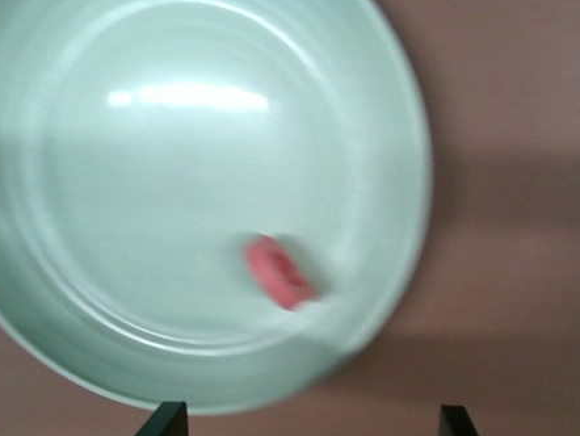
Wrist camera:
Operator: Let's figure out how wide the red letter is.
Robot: 0.7 inches
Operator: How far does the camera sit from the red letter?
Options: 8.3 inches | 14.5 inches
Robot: 8.3 inches
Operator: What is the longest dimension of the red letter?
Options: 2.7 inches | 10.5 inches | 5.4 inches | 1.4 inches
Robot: 1.4 inches
